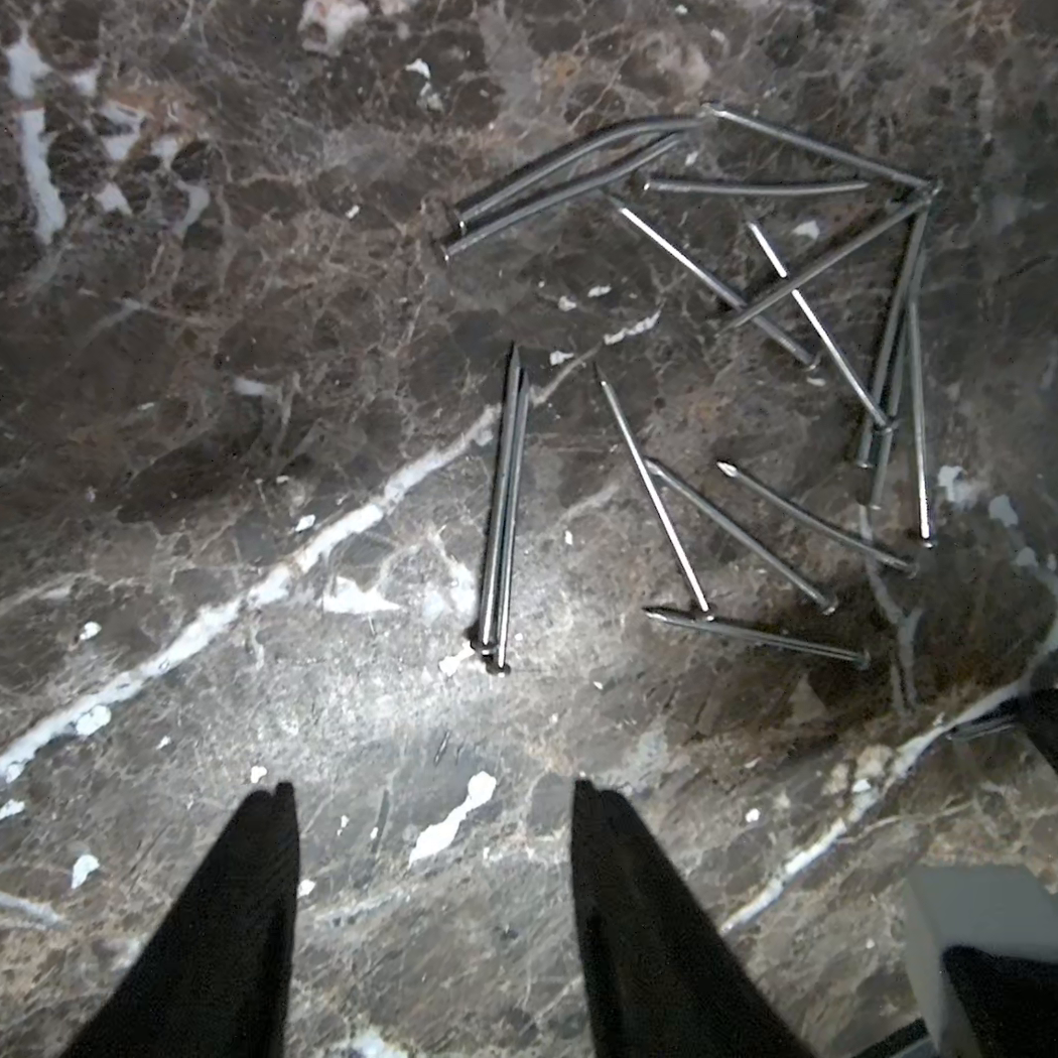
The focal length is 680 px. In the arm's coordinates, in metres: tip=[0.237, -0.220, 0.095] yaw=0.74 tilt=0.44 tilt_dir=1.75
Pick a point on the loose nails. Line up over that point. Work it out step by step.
Loose nails: pixel (733, 297)
Spot straight below the gripper: (361, 616)
Error right in the picture ~ 0.101 m
Error up in the picture ~ 0.076 m
Picture right, in the arm's axes = (cos(yaw), sin(yaw)) = (cos(0.74), sin(0.74)) = (0.738, 0.674)
Picture up, in the arm's axes = (-sin(yaw), cos(yaw)) = (-0.674, 0.738)
Move = error right * picture right + error up * picture up = 0.101 * (0.738, 0.674) + 0.076 * (-0.674, 0.738) = (0.023, 0.124) m
New position = tip + move = (0.237, -0.220) + (0.023, 0.124) = (0.260, -0.096) m
Length of the move = sqrt(0.023**2 + 0.124**2) = 0.126 m
Already lined up (within 0.02 m)? 0.126 >= 0.02, so no
